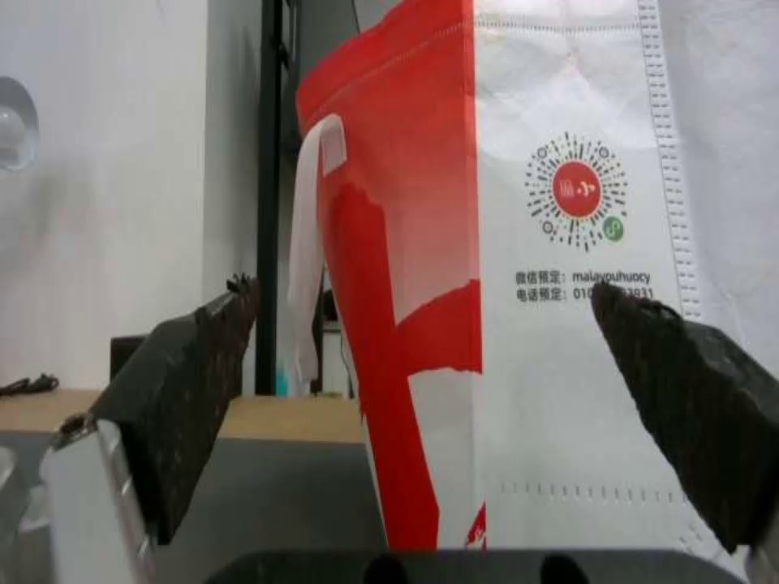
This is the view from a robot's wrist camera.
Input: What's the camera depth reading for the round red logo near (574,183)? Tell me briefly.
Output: Around 7.4 inches.
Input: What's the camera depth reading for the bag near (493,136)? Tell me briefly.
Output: Around 7.7 inches.
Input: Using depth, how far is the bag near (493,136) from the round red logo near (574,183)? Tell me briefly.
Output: Straight line: 1.7 inches.
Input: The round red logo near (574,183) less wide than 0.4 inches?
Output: No.
